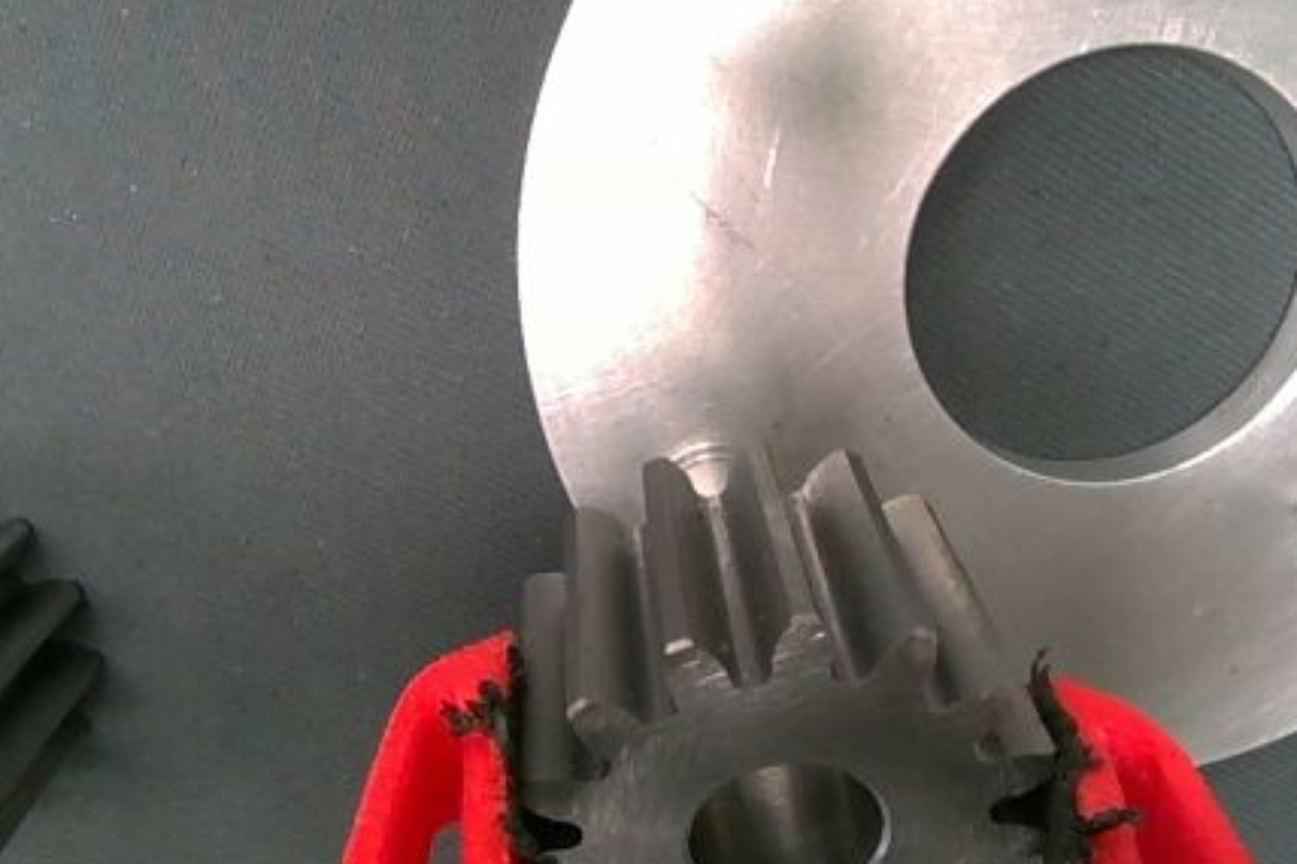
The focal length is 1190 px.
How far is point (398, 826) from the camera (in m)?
0.078
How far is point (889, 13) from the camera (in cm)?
12.8
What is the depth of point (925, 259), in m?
0.142
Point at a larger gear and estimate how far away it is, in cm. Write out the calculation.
Position in the image: (786, 723)
Opposite edges: (525, 726), (1040, 726)
Size in pixels = 1040 - 525 = 515 px
Physical size ≈ 3.7 cm
Depth = focal length × physical size / size in pixels = 1190 × 3.7 / 515 = 8.5 cm
